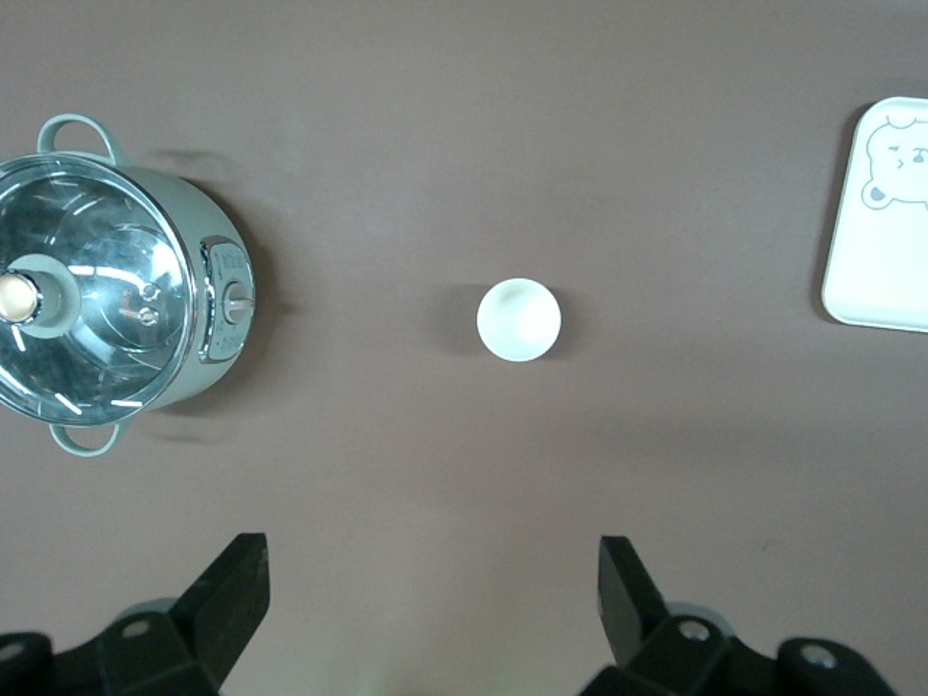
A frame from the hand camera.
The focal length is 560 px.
Input: how far do the fingers have to go forward to get to the cup
(Unit: centimeters)
Output: 37.8
Input: Estimate how far the cup sits to the left or right of the gripper tips. (Unit: centimeters) Count right as positive.
Output: 5.8
Input: Before grasping, in my camera's picture, do I need to go up or down to point straight at the cup?
Output: up
